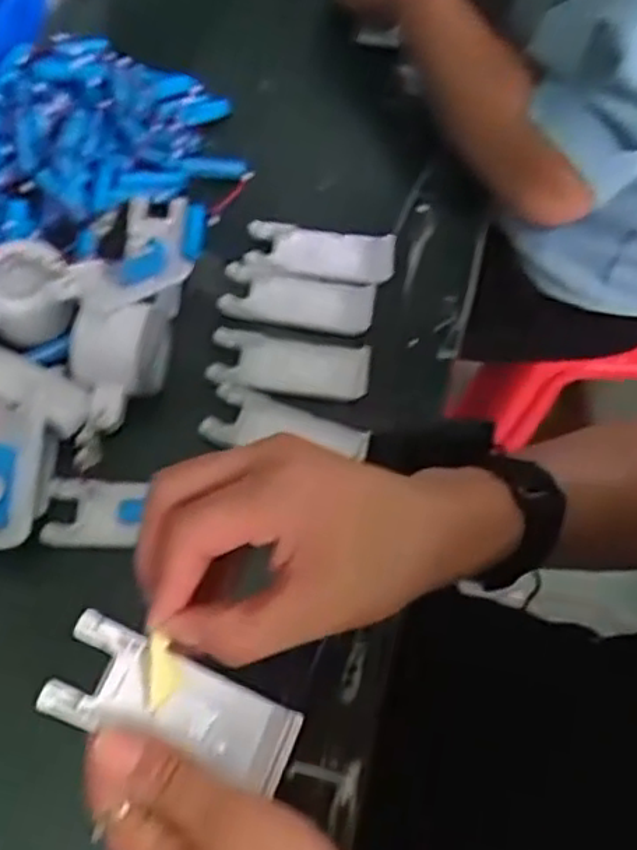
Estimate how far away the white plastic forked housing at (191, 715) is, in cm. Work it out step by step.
Opposite edges: (44, 685), (279, 784)
Actual size ~ 10.4 cm
Size in the image = sqrt((279 - 44)**2 + (784 - 685)**2) = 255 px
Focal length ~ 820 px
Distance from the camera = focal length * actual size / size in the image = 820 * 10.4 / 255 = 33.4 cm
